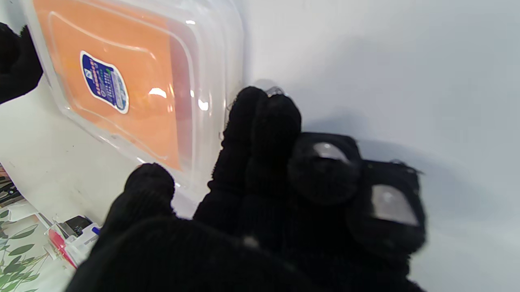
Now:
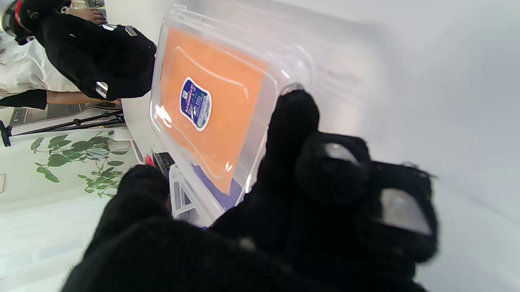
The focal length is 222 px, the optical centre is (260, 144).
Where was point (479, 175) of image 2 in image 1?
[384, 138]
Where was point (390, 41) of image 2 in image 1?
[249, 11]
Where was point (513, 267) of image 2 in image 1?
[446, 225]
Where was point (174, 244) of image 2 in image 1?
on the gripper
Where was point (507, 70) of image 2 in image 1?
[374, 11]
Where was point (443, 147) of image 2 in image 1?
[341, 119]
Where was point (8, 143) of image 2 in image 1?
out of view
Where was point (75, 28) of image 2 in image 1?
out of view
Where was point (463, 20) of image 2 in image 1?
out of view
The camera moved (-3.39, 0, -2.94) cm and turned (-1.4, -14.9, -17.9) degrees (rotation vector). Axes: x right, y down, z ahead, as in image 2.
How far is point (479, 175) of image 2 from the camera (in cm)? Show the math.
Match in image 1: (384, 138)
Lens distortion: small
Without the rotation = (384, 138) rotated by (1.4, 14.9, 17.9) degrees = (469, 188)
Shift in y = 188 − 175 = 13 px
Pixels from centre = 188 − 144 = 44 px
Depth = (focal length × move down − pixels from centre × move ahead) ÷ shift = (222 × 0 − 44 × (-2.94)) ÷ 13 = (0 − (-129.36)) ÷ 13 = 129.36 ÷ 13 = 10.0 cm
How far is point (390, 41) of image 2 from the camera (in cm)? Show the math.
Match in image 1: (249, 11)
Lens distortion: small
Without the rotation = (249, 11) rotated by (1.4, 14.9, 17.9) degrees = (352, 10)
Shift in x = 352 − 390 = -38 px
Pixels from centre = 352 − 260 = 92 px
Depth = (focal length × move right − pixels from centre × move ahead) ÷ shift = (222 × (-3.39) − 92 × (-2.94)) ÷ (-38) = (-752.58 − (-270.48)) ÷ (-38) = -482.1 ÷ (-38) = 12.7 cm
